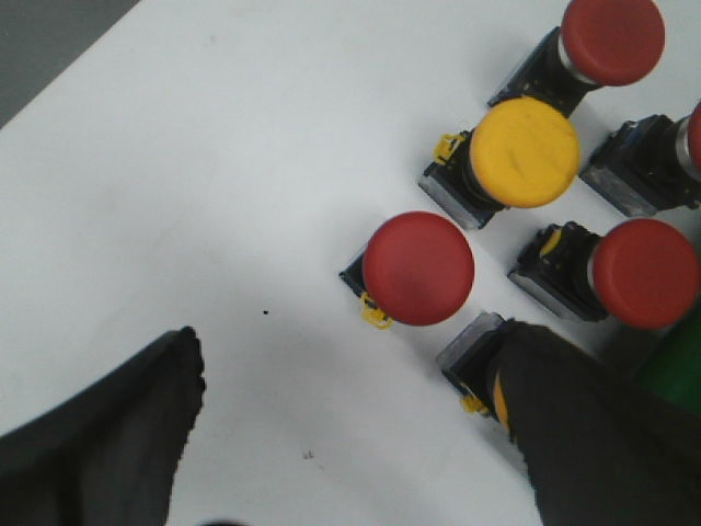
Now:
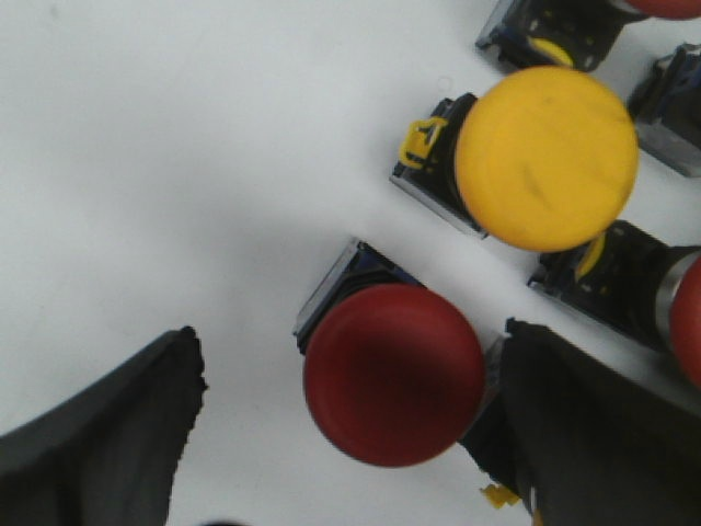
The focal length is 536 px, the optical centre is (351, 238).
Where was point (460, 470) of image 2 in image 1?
[443, 410]
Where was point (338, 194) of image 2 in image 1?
[381, 188]
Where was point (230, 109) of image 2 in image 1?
[316, 119]
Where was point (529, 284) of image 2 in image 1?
[508, 275]
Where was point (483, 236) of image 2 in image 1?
[479, 227]
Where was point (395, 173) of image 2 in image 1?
[425, 174]
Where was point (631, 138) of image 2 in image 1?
[574, 145]
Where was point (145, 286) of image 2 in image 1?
[235, 230]
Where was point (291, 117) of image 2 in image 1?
[356, 131]
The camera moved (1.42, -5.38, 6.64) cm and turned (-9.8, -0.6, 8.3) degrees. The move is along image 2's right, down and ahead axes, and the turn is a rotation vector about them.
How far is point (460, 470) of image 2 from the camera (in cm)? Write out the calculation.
Same point in image 1: (443, 410)
Lens distortion: small
Corrected for the turn = (443, 410) rotated by (9.8, 0.6, -8.3) degrees = (462, 299)
Parallax in y = 299 - 470 = -171 px
Pixels from centre = 299 - 238 = 61 px
Depth = (focal length * move down - pixels from centre * move ahead) / parallax = (536 * (-5.38) - 61 * 6.64) / (-171) = (-2883.68 - 405.04) / (-171) = -3288.72 / (-171) = 19.2 cm
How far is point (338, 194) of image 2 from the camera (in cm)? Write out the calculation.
Same point in image 1: (381, 188)
Lens distortion: small
Corrected for the turn = (381, 188) rotated by (9.8, 0.6, -8.3) degrees = (373, 89)
Parallax in y = 89 - 194 = -105 px
Pixels from centre = 89 - 238 = -149 px
Depth = (focal length * move down - pixels from centre * move ahead) / parallax = (536 * (-5.38) - (-149) * 6.64) / (-105) = (-2883.68 - (-989.36)) / (-105) = -1894.32 / (-105) = 18.0 cm
